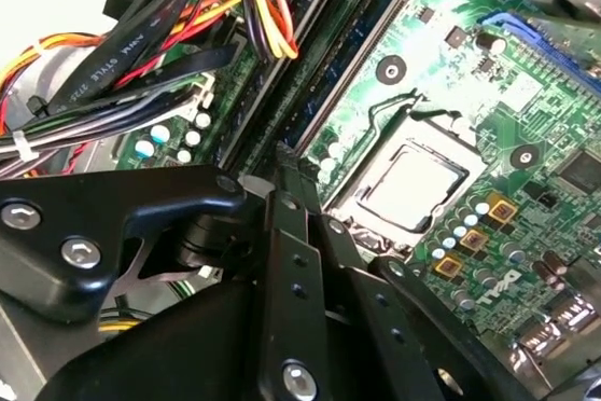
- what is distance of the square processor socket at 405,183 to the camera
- 18.6 centimetres
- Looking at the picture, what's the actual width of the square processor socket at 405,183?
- 5.4 centimetres
